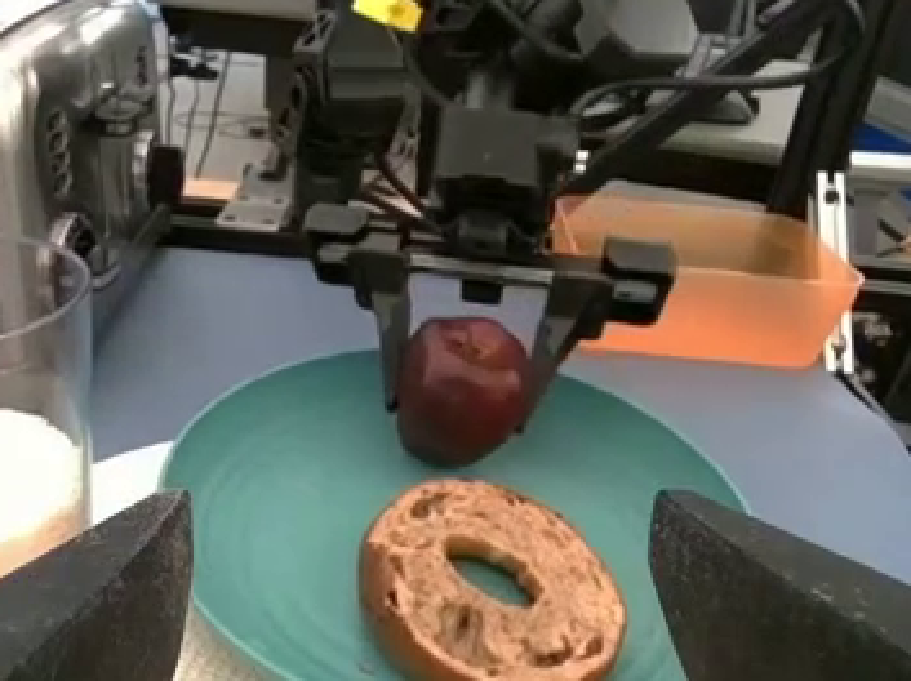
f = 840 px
How far ahead of the fingertips, along the approach axis, is the fruit near [460, 388]?
[A] 26.8 centimetres
[B] 15.7 centimetres
[C] 9.2 centimetres
=> A
what's the forward distance to the bagel from the fingertips along the gripper's pointing direction
[A] 45.6 centimetres
[B] 27.1 centimetres
[C] 9.5 centimetres
[D] 16.1 centimetres
=> D
What left-right shift would put the TCP in line with the bagel?
[A] left 3.9 centimetres
[B] right 3.9 centimetres
=> B
left or right for the fruit near [460, 388]
[A] left
[B] right
=> B
